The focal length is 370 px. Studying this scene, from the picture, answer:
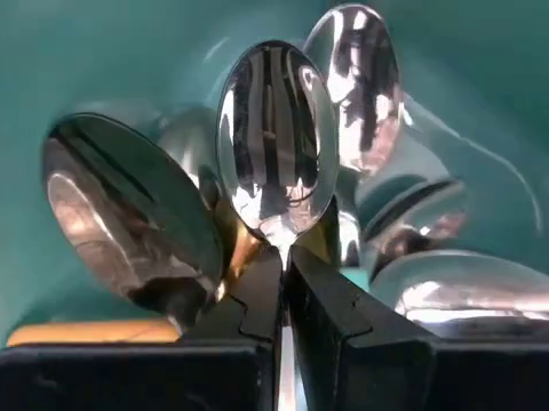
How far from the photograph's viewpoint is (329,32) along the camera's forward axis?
0.109m

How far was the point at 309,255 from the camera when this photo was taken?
9.7 cm

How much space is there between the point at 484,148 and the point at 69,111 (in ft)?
0.479

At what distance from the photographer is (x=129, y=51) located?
129mm

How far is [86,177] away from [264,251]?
63mm

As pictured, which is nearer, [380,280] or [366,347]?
[366,347]

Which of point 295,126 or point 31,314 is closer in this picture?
point 295,126

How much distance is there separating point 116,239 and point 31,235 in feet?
0.163

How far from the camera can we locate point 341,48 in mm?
109

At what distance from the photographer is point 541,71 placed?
0.120 meters

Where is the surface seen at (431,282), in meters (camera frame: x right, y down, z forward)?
(0.050, 0.024, 0.120)

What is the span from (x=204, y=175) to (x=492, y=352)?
0.104 meters

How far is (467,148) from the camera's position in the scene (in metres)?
0.126

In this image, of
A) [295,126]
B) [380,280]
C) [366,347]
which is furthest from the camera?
[380,280]

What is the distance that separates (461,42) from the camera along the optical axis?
0.120 metres

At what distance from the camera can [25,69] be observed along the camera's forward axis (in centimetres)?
13.3

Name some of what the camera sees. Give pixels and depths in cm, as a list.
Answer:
- metal spoon [276, 144]: 10.2 cm

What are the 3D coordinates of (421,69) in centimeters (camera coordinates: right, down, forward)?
(4.7, -4.4, 12.1)
